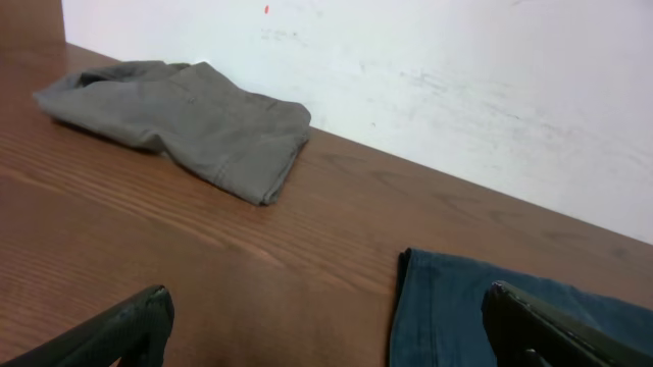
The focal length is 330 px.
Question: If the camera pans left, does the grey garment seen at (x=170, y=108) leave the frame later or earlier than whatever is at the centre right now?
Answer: later

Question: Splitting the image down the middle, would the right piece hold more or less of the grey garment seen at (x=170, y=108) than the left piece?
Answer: less

